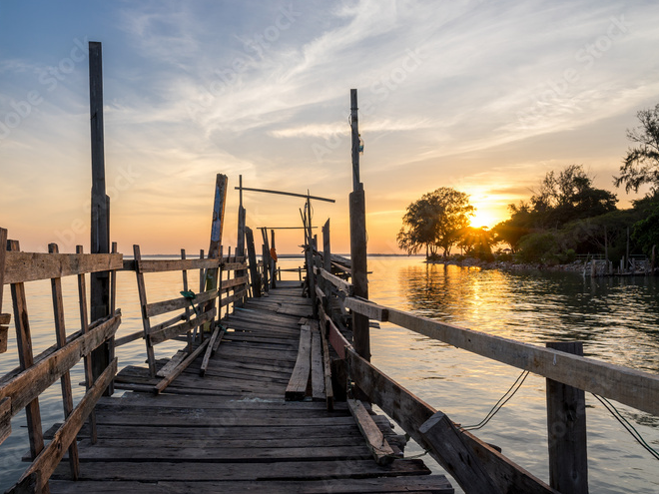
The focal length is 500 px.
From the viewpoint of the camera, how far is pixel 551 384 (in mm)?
2355

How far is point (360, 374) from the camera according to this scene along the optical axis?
4.86 meters

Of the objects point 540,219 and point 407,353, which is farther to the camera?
point 540,219

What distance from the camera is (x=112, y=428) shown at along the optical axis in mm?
4813

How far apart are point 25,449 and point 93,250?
151 inches

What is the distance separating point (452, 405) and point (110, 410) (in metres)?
6.61

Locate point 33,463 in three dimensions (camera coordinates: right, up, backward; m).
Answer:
(-1.61, -1.18, -2.59)

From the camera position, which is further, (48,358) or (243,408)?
(243,408)

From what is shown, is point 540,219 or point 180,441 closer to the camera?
point 180,441

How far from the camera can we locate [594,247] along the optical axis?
5544cm

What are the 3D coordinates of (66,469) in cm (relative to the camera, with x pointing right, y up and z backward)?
(-206, -174, -374)

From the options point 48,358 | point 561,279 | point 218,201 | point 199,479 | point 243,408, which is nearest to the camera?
point 48,358

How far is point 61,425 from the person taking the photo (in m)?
3.19

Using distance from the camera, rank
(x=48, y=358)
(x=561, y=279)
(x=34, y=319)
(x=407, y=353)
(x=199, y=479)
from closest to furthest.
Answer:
(x=48, y=358) → (x=199, y=479) → (x=407, y=353) → (x=34, y=319) → (x=561, y=279)

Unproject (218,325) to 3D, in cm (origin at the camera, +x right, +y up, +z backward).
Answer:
(-233, -166, -1026)

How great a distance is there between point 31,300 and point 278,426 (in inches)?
1438

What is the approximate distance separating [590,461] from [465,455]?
19.4ft

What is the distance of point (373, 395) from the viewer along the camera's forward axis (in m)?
4.36

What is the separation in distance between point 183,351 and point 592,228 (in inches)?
2087

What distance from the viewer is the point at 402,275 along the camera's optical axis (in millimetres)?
67034

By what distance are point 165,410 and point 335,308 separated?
434 inches

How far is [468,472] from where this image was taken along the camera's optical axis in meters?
2.49

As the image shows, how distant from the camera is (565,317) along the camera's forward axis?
20.5m
